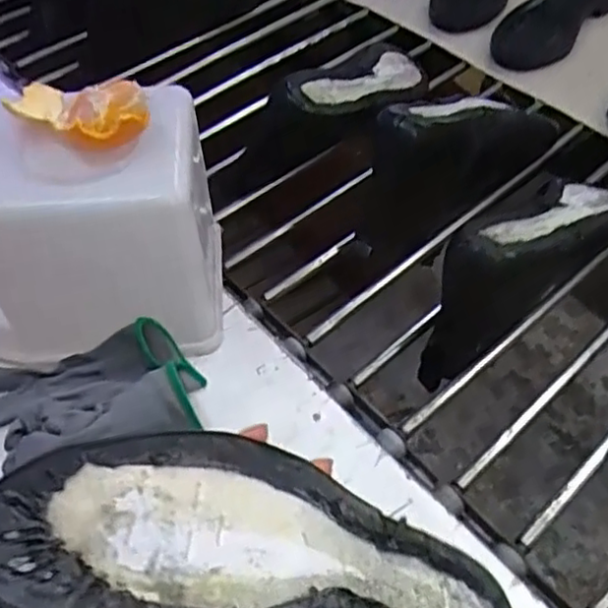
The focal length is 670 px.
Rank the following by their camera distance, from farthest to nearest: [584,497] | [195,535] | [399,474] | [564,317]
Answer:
[564,317]
[584,497]
[399,474]
[195,535]

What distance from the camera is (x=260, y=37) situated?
3.055 ft

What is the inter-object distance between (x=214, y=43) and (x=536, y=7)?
448mm

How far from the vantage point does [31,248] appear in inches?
17.57

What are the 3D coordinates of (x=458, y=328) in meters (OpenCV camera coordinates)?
(0.129, 0.020, 0.562)

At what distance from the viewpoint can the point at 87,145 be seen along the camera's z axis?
42.1cm

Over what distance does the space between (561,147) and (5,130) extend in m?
0.59

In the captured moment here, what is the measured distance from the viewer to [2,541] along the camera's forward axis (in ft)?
0.63

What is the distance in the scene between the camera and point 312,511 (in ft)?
0.84

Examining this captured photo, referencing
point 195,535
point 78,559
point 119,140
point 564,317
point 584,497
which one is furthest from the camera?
point 564,317

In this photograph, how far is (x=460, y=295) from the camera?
1.769 feet

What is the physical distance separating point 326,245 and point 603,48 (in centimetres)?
49.2

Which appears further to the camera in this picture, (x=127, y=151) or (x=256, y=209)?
(x=256, y=209)

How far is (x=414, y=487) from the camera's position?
46.5 cm

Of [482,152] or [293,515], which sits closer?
[293,515]

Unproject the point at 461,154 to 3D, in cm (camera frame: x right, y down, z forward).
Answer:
(15.4, -14.6, 66.0)

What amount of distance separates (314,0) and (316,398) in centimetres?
73.3

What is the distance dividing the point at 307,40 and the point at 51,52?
0.35 meters

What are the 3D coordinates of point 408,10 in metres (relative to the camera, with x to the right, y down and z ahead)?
(0.149, -0.419, 0.957)

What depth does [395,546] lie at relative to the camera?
0.29 metres

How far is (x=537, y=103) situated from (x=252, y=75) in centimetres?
35.8

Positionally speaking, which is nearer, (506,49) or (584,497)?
(584,497)

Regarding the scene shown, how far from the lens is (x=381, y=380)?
2.338 ft
